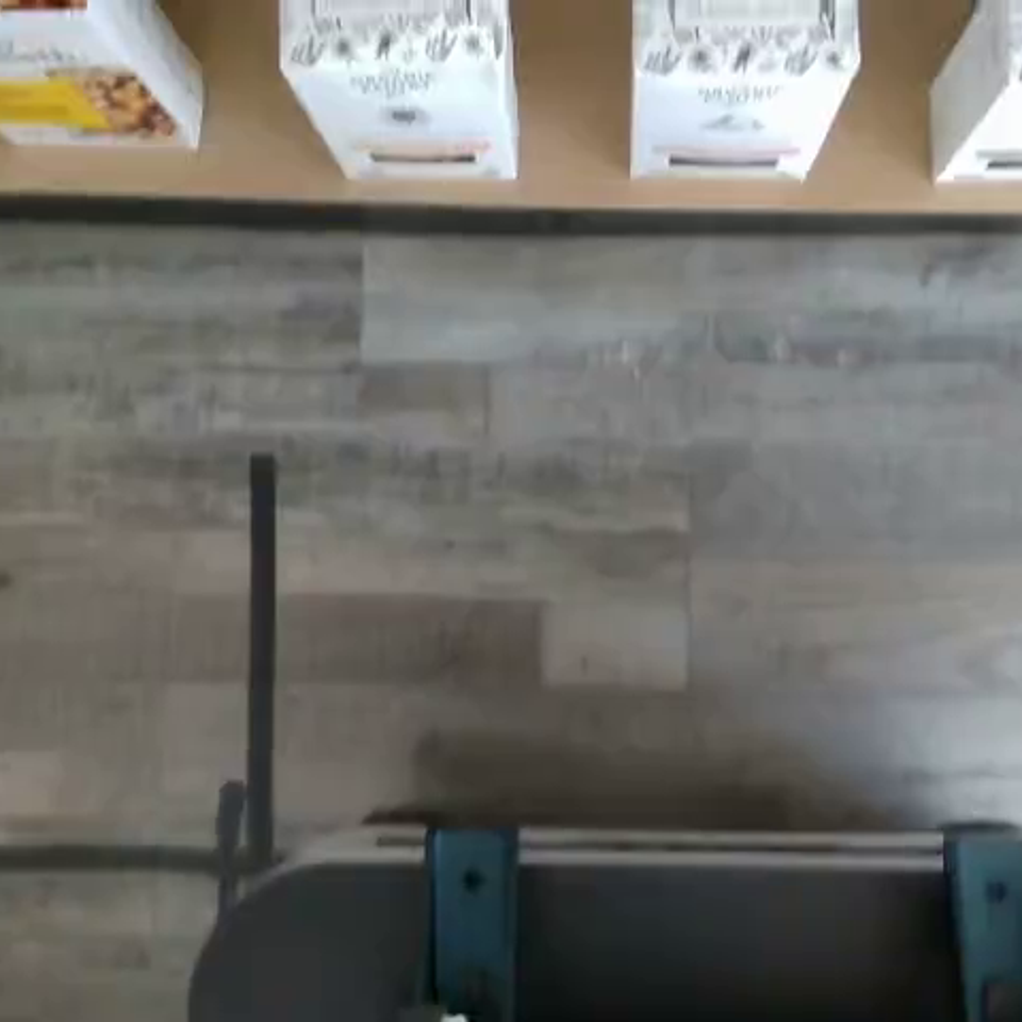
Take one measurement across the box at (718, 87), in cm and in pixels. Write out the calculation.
Physical size ≈ 11.8 cm
Edge pixels: (634, 86), (847, 89)
Size in the image = sqrt((847 - 634)^2 + (89 - 86)^2) = 213 px
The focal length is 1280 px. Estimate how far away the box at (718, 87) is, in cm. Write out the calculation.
Distance = focal length * physical size / size in the image = 1280 * 11.8 / 213 = 70.9 cm
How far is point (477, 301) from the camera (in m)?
0.956
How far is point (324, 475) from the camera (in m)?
0.952
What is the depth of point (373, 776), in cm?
93.6
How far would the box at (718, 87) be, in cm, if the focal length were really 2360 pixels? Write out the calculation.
Distance = focal length * physical size / size in the image = 2360 * 11.8 / 213 = 130.7 cm
